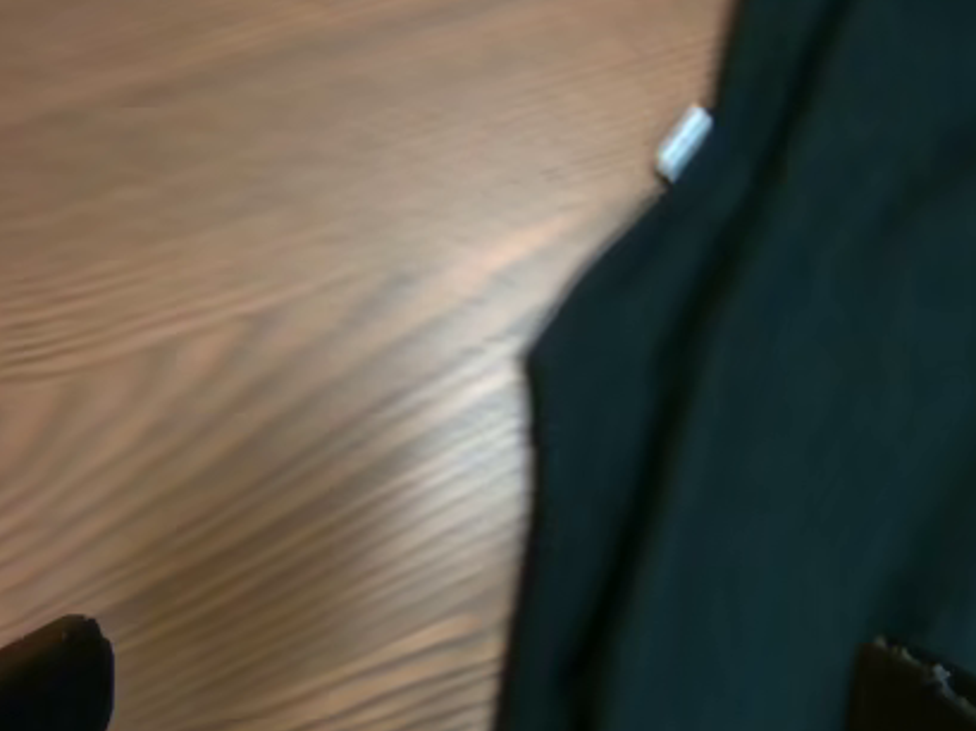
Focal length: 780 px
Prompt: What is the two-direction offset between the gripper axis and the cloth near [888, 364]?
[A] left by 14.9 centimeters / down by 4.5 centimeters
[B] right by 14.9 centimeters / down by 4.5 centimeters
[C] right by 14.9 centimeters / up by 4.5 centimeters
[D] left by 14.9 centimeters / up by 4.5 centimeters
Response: B

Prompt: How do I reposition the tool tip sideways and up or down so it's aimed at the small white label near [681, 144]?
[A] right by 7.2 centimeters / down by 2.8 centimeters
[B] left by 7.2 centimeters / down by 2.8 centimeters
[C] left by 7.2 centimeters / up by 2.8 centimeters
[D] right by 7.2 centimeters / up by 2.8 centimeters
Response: D

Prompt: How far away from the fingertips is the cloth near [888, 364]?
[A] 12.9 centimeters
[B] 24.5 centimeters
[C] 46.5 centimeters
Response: B

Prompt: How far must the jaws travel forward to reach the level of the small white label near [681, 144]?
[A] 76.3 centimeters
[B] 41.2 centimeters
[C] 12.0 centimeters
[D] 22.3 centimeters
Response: D

